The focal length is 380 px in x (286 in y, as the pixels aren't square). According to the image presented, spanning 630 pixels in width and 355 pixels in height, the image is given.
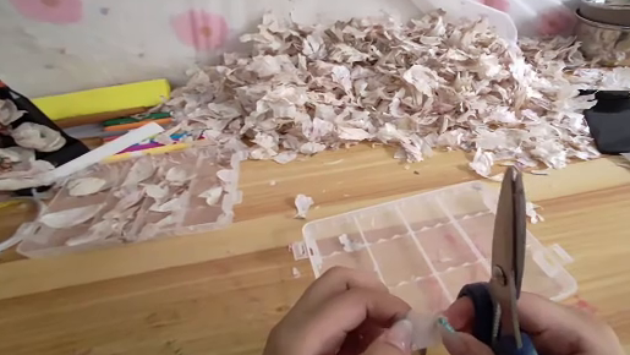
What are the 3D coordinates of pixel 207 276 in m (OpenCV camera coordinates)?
(-0.087, 0.109, 0.375)

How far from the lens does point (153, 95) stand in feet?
1.949

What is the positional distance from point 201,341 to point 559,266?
0.280 meters

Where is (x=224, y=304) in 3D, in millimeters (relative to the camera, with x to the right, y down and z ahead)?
(-68, 131, 350)

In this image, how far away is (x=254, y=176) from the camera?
45.9cm

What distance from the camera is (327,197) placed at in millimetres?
412

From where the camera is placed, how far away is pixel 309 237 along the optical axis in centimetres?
36.1

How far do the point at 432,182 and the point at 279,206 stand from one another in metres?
0.161

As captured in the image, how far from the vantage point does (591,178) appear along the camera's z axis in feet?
1.177

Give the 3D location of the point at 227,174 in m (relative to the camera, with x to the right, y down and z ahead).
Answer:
(-0.093, -0.007, 0.455)

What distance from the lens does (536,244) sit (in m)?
0.306

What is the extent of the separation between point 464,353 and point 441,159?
0.951ft

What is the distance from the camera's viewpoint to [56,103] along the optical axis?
0.632 m

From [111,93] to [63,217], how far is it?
271 millimetres

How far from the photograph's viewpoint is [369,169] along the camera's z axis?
1.422ft

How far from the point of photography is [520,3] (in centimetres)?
51.3
